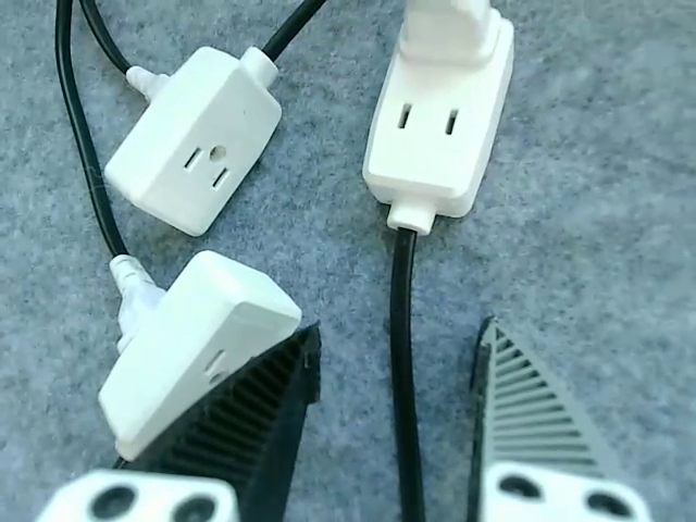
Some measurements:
distance from camera to the spot at (x=98, y=126) ... 22.4 centimetres.
the spot at (x=402, y=171) observed depth ... 13.8 centimetres.
larger camera distance the spot at (x=214, y=498) or the spot at (x=463, y=371) ... The spot at (x=463, y=371).
the spot at (x=684, y=184) range from camera ... 13.6 centimetres.
depth at the spot at (x=657, y=450) ... 12.7 centimetres.
